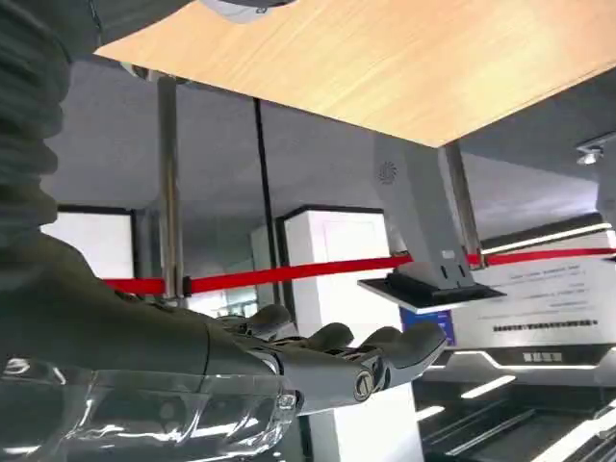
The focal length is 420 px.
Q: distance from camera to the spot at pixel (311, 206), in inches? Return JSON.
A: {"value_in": 152.0}
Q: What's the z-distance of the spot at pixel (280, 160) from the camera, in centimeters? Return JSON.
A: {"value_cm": 275.1}
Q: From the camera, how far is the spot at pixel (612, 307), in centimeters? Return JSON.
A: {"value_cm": 613.3}
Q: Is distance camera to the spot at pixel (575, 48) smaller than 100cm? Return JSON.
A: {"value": true}
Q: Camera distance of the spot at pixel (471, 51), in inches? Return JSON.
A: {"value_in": 17.7}
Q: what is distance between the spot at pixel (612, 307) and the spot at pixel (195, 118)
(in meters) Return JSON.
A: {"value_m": 6.891}
